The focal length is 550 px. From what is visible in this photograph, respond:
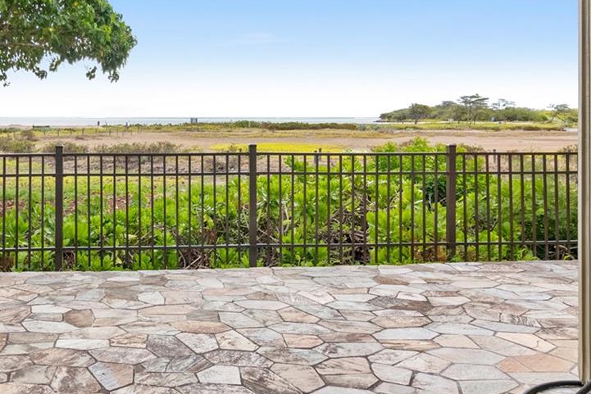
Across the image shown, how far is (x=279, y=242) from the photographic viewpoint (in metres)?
6.19

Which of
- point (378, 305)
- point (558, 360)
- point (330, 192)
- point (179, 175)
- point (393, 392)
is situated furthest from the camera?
point (330, 192)

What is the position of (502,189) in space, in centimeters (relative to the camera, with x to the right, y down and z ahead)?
(268, -18, 823)

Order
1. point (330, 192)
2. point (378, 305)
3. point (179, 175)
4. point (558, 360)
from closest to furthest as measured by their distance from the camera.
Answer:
point (558, 360), point (378, 305), point (179, 175), point (330, 192)

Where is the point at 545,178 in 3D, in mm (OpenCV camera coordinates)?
(2621, -264, 6670)

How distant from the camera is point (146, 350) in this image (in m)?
3.41

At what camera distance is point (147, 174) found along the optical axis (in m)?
5.67

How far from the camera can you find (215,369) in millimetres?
3222

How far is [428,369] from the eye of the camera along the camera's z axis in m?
3.43

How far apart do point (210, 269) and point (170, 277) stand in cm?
46

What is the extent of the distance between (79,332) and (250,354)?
1155 mm

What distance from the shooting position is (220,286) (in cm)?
494

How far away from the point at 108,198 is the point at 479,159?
8.38 metres

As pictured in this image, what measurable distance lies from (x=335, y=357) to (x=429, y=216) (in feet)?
13.4

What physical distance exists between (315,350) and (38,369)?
1626 millimetres

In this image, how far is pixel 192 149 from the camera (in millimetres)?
5738

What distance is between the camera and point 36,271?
17.1ft

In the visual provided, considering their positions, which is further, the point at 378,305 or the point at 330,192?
the point at 330,192

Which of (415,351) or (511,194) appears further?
(511,194)

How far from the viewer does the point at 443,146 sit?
6.95m

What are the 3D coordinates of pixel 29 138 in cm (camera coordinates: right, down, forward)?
(-762, -162, 1469)

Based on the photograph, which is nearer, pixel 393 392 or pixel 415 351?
pixel 393 392

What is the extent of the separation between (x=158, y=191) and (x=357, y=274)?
24.2ft
